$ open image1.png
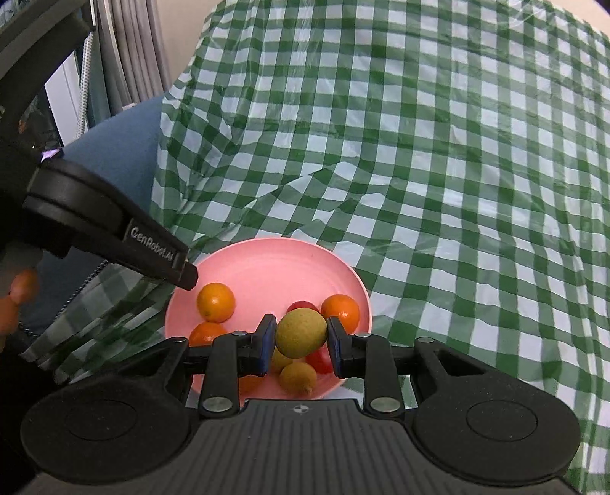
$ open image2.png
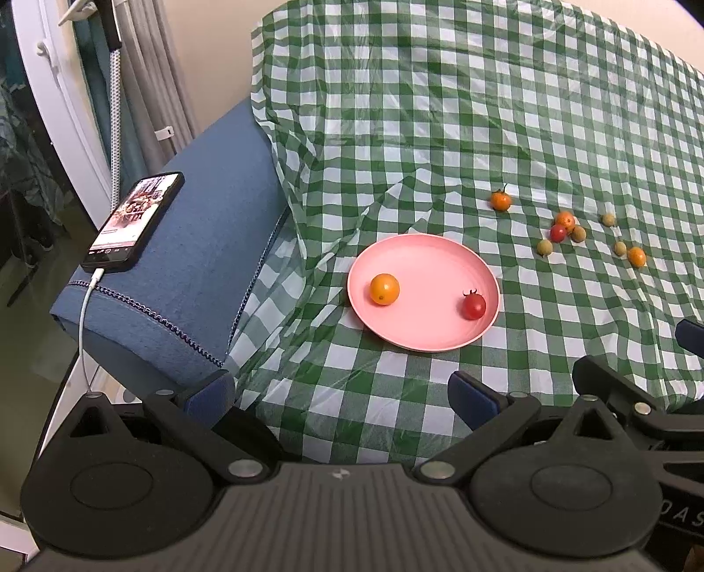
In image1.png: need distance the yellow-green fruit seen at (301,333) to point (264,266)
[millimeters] About 196 mm apart.
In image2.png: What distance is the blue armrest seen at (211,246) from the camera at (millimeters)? The blue armrest seen at (211,246) sits about 329 mm away.
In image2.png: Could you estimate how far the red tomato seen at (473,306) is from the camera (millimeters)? It's about 381 mm away.
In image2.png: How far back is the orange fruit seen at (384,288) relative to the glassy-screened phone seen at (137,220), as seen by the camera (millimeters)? 102 mm more distance.
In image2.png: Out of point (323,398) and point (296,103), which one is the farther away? Farther: point (296,103)
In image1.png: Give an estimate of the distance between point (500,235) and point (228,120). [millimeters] Just about 489 mm.
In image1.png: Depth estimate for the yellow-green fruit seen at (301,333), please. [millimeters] Maybe 131 mm.
